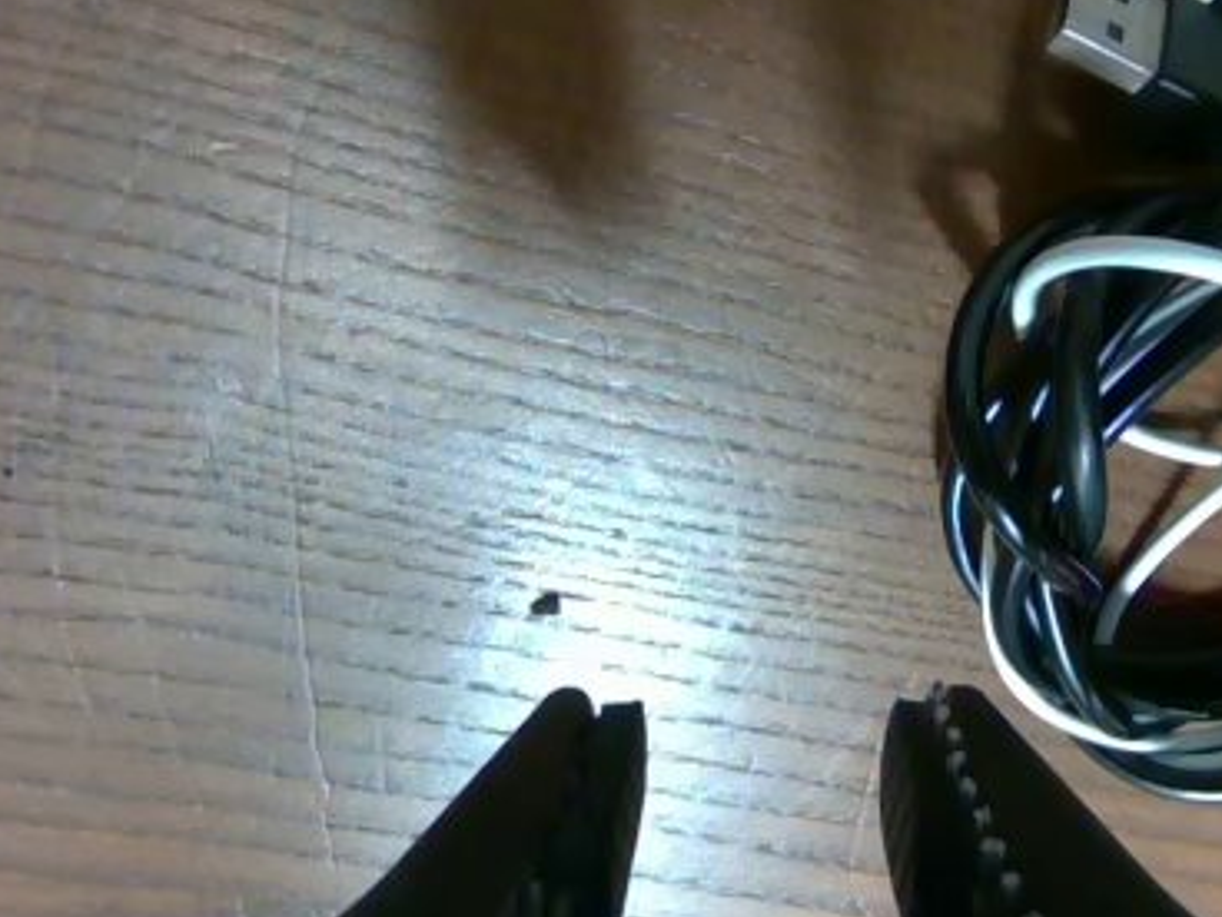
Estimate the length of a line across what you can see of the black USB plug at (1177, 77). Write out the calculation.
Actual span ≈ 1.4 cm
Opposite edges: (1152, 125), (1213, 11)
Span in the image = √((1213 - 1152)² + (125 - 11)²) = 129 px
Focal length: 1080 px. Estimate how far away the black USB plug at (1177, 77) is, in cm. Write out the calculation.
Distance = focal length · actual span / span in the image = 1080 · 1.4 / 129 = 11.7 cm
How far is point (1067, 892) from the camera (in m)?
0.06
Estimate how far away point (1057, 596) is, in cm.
13.5
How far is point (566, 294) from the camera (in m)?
0.13
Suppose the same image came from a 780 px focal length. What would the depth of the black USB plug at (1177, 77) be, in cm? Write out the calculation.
Distance = focal length · actual span / span in the image = 780 · 1.4 / 129 = 8.5 cm
